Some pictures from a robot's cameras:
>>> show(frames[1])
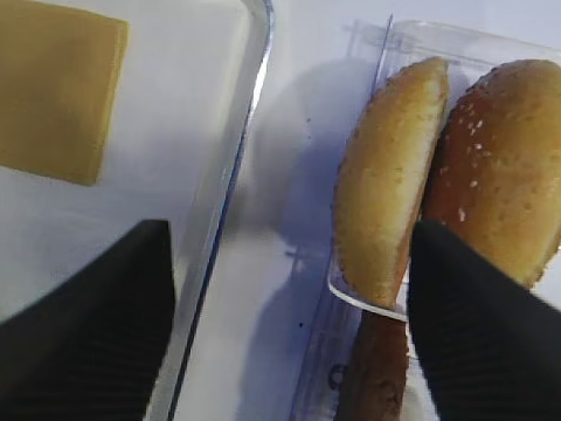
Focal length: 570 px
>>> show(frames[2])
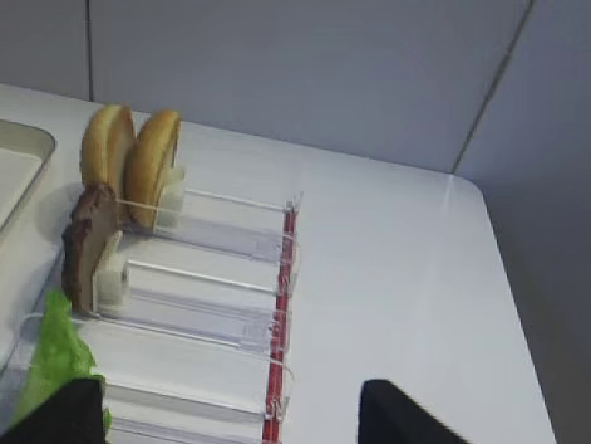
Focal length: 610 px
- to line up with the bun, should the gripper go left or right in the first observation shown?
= right
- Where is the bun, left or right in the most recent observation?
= left
